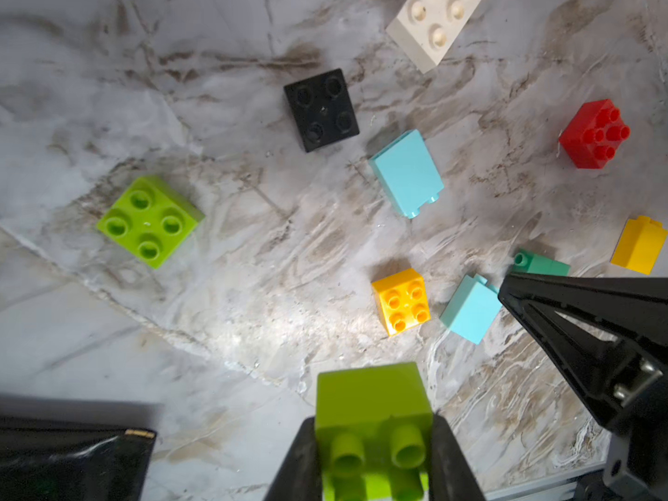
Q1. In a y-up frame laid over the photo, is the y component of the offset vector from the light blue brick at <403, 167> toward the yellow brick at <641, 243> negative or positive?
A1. negative

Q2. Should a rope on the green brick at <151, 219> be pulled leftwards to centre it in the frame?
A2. no

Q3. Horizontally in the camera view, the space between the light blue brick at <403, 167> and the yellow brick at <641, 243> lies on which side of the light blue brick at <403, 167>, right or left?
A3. right

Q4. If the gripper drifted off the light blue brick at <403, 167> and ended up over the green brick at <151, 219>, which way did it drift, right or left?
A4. left

